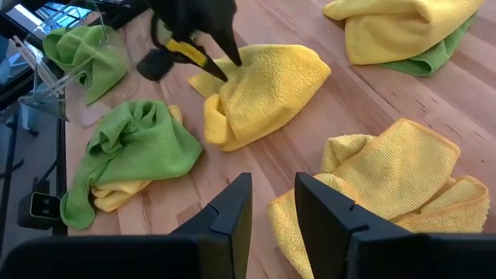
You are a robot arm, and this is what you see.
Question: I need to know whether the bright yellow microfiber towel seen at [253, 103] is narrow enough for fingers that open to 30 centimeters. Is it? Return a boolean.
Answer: true

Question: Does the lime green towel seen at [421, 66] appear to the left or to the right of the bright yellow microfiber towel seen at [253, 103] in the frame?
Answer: right

